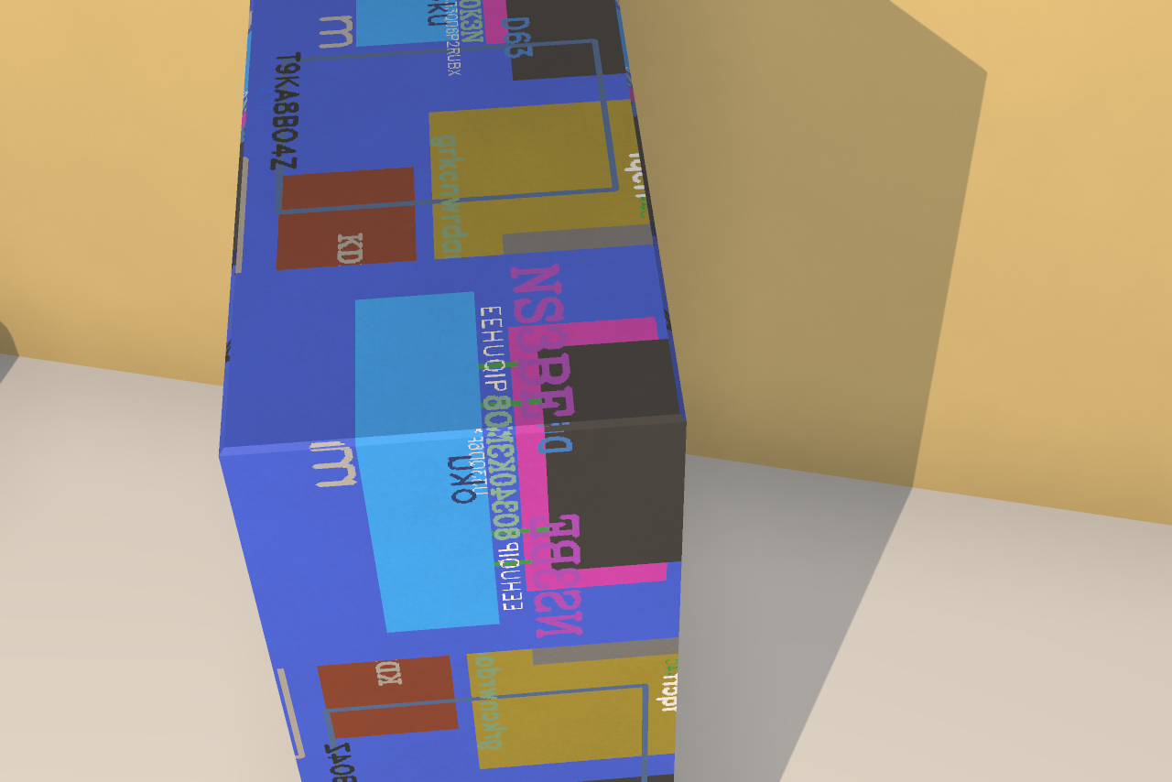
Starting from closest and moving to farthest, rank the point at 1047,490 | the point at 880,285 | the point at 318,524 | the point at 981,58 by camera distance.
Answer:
the point at 318,524, the point at 981,58, the point at 880,285, the point at 1047,490

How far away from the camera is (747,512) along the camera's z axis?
0.49m

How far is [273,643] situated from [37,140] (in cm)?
23.7

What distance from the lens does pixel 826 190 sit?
42.8 centimetres

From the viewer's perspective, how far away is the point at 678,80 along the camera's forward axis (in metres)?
0.41

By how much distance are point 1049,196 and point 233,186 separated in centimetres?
20.3

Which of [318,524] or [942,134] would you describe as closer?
[318,524]

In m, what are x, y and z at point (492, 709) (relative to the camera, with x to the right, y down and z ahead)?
(-0.015, 0.052, 0.296)

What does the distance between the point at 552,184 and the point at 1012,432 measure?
0.756ft

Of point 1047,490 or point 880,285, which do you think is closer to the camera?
point 880,285

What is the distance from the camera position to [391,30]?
307mm

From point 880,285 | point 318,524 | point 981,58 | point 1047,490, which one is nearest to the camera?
point 318,524

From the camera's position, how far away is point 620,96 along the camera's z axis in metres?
0.29

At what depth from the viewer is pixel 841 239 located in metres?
0.44

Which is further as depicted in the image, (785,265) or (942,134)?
(785,265)

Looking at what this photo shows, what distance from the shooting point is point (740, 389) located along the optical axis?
1.588ft

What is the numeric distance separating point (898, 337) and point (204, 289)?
0.19 m

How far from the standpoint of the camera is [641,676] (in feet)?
0.96

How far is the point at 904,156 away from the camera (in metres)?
0.42

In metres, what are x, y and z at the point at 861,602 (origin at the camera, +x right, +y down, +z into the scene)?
(0.071, 0.055, 0.473)

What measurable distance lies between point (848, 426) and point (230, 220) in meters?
0.17

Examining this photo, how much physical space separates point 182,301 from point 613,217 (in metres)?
0.26

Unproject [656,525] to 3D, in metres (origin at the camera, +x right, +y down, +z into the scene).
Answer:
(0.010, 0.019, 0.264)
